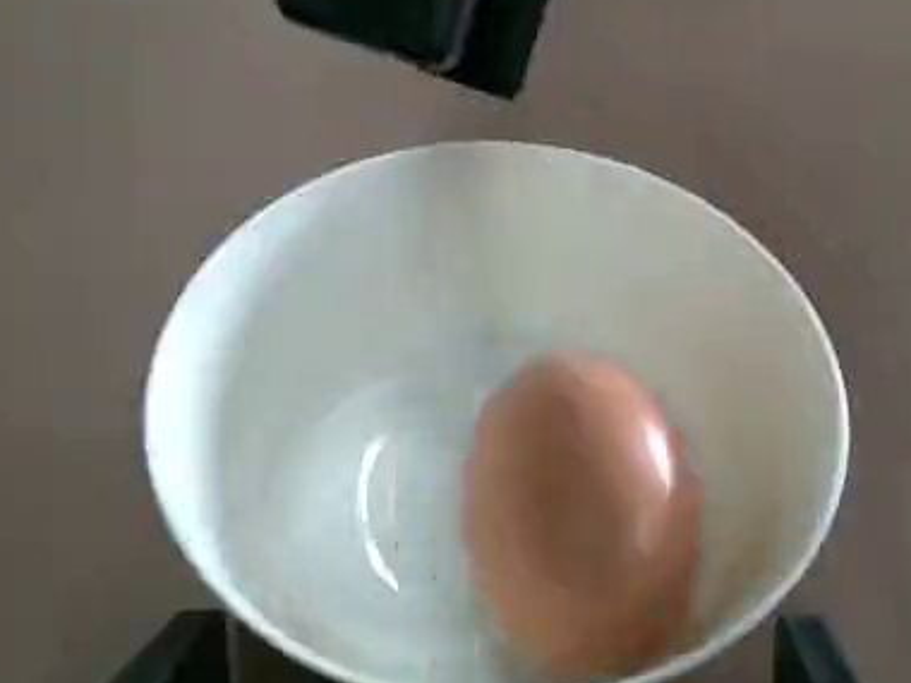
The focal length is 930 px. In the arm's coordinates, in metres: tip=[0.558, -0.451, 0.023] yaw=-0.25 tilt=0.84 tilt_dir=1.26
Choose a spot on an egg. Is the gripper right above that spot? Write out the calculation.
Egg: at (578, 516)
Where the gripper would land: (505, 644)
Offset right in the picture: about 0.012 m
Offset up in the picture: about 0.018 m
Picture right, in the arm's axes = (cos(yaw), sin(yaw)) = (cos(-0.25), sin(-0.25)) = (0.969, -0.247)
Picture up, in the arm's axes = (-sin(yaw), cos(yaw)) = (0.247, 0.969)
Move = offset right * picture right + offset up * picture up = 0.012 * (0.969, -0.247) + 0.018 * (0.247, 0.969) = (0.016, 0.014) m
New position = tip + move = (0.558, -0.451) + (0.016, 0.014) = (0.574, -0.437) m
Length of the move = sqrt(0.016^2 + 0.014^2) = 0.021 m
Lined up (within 0.02 m)? 0.021 >= 0.02, so no
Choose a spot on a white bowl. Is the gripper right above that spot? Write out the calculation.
White bowl: at (300, 432)
Where the gripper would land: (505, 644)
Offset right in the picture: about -0.040 m
Offset up in the picture: about 0.035 m
Picture right, in the arm's axes = (cos(yaw), sin(yaw)) = (cos(-0.25), sin(-0.25)) = (0.969, -0.247)
Picture up, in the arm's axes = (-sin(yaw), cos(yaw)) = (0.247, 0.969)
Move = offset right * picture right + offset up * picture up = -0.040 * (0.969, -0.247) + 0.035 * (0.247, 0.969) = (-0.030, 0.044) m
New position = tip + move = (0.558, -0.451) + (-0.030, 0.044) = (0.528, -0.407) m
Length of the move = sqrt((-0.030)^2 + 0.044^2) = 0.053 m
Lined up (within 0.02 m)? 0.053 >= 0.02, so no
